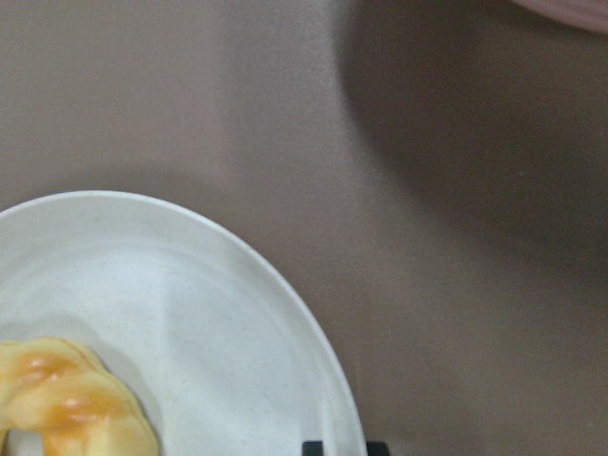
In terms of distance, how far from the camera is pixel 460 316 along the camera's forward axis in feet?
0.509

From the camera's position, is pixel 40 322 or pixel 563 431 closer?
pixel 563 431

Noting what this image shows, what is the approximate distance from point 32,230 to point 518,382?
18.5 centimetres

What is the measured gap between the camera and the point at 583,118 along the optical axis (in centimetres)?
15.0

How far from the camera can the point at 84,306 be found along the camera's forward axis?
0.568ft

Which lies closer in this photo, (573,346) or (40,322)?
(573,346)

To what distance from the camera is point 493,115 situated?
15.5 cm

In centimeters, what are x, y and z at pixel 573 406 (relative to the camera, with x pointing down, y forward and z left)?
(6.1, 14.8, -9.1)

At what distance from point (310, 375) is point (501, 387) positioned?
0.066 metres

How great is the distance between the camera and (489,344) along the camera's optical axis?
15.3cm

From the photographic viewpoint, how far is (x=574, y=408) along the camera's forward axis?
148 mm

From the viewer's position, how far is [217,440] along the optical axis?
0.162 meters

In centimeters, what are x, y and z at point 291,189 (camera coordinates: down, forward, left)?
(-1.4, 16.7, 0.5)

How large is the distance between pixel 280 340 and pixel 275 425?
3.1cm

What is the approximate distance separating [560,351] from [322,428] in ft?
0.281

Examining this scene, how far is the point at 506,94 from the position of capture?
154 mm

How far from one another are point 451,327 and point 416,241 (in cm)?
3.2

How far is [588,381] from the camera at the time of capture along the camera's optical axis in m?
0.147

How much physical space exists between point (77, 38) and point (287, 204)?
11.6cm

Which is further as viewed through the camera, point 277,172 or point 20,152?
point 20,152

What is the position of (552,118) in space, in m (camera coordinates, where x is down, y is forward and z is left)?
(-0.037, 0.152, -0.086)
